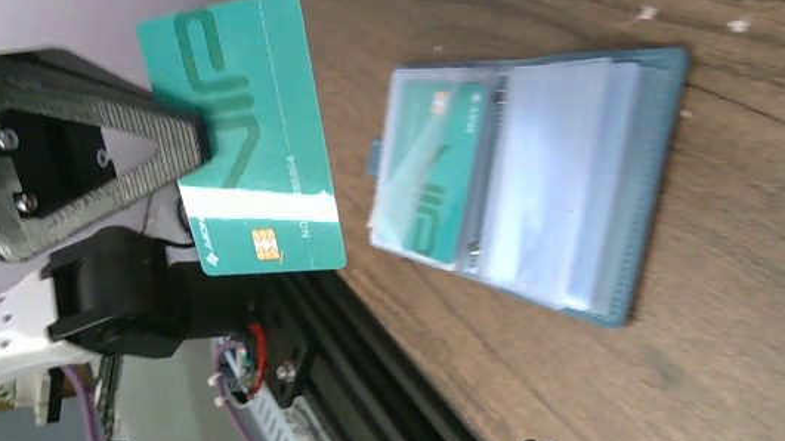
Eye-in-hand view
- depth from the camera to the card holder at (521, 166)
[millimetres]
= 247
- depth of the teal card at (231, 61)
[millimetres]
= 169
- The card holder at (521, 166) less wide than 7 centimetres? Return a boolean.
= false
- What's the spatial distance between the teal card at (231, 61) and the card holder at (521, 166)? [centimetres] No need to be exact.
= 14
